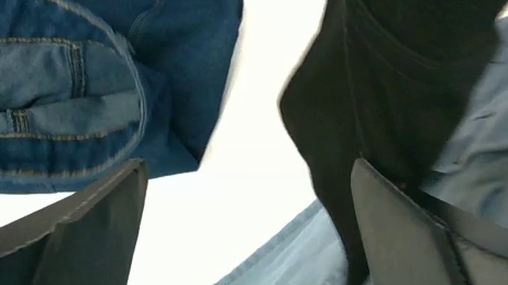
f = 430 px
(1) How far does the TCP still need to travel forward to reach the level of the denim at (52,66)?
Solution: Close to 22.5 centimeters.
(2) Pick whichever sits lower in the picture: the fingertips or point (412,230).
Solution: In the picture, point (412,230) appears lower than the fingertips.
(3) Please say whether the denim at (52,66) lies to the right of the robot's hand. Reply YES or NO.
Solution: NO
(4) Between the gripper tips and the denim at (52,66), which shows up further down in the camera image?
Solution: The gripper tips are further down in the camera image.
